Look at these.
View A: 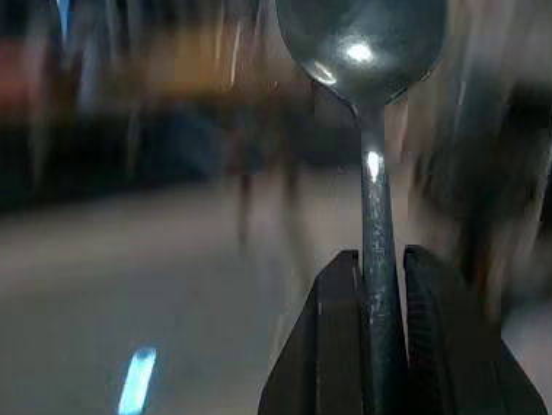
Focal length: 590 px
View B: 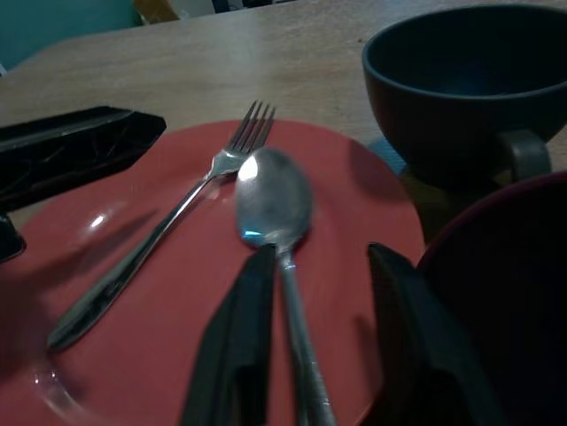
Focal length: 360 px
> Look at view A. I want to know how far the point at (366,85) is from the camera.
approx. 4.9 inches
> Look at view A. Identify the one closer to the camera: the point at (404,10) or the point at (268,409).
the point at (268,409)
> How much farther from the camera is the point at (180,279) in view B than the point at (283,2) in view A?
1.7 inches
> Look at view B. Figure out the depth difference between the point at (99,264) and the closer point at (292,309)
approx. 2.0 inches
